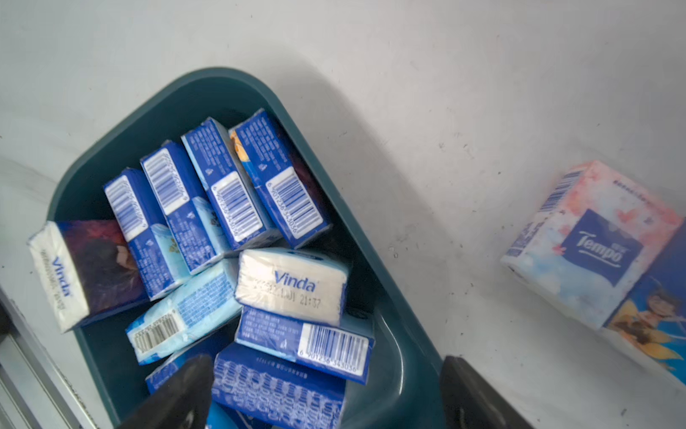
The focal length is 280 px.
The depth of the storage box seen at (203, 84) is 161 mm.
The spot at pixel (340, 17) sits 216 mm from the camera.
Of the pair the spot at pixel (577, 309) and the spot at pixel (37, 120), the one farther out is the spot at pixel (37, 120).
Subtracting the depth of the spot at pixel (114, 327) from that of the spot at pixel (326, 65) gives 52 mm.
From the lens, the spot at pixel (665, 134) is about 191 mm away.
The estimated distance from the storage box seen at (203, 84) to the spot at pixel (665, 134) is 288 mm.
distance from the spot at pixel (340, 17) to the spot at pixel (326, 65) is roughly 36 mm
